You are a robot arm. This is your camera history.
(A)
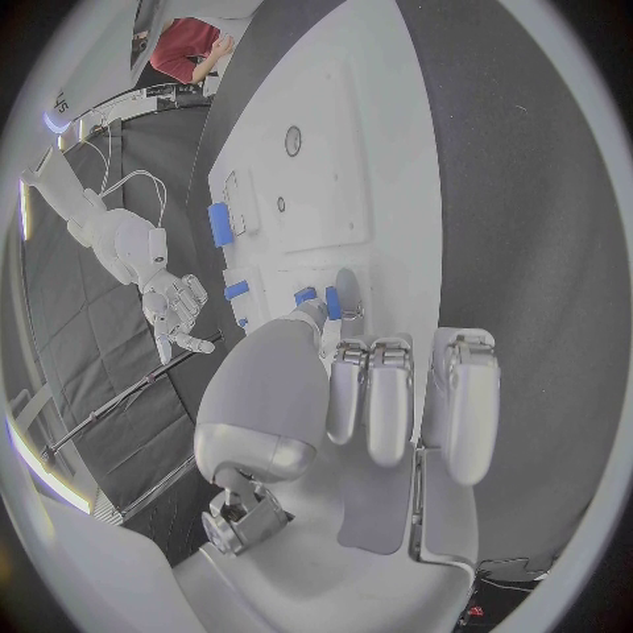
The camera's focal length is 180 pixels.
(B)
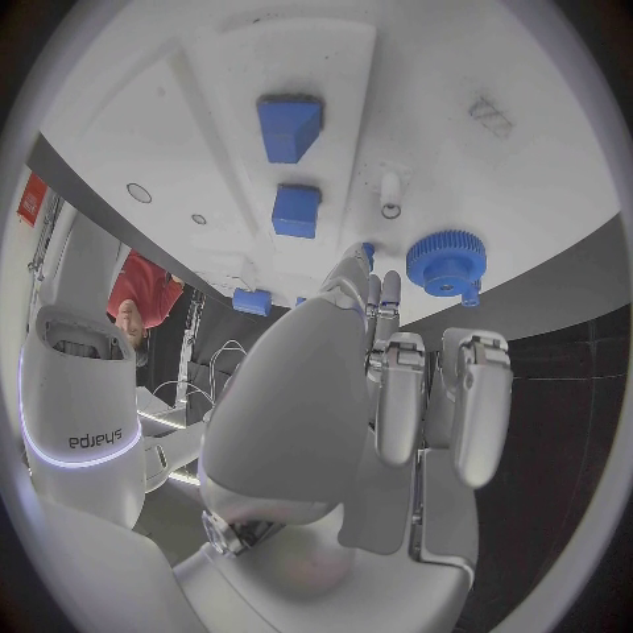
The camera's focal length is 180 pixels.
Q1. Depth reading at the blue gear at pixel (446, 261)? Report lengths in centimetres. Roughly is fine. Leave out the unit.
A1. 10

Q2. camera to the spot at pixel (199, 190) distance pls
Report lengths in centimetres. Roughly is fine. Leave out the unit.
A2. 9

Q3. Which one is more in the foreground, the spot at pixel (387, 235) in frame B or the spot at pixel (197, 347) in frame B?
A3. spot at pixel (387, 235) in frame B

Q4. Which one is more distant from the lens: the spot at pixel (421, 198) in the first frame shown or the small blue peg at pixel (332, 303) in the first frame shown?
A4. small blue peg at pixel (332, 303) in the first frame shown

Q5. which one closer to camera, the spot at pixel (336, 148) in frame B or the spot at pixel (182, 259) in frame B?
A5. spot at pixel (336, 148) in frame B

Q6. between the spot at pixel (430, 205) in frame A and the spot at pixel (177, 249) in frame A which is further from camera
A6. spot at pixel (177, 249) in frame A

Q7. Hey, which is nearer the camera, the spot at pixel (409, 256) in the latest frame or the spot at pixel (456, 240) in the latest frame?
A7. spot at pixel (456, 240) in the latest frame

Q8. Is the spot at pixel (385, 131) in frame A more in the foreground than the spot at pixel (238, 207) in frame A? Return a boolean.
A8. True

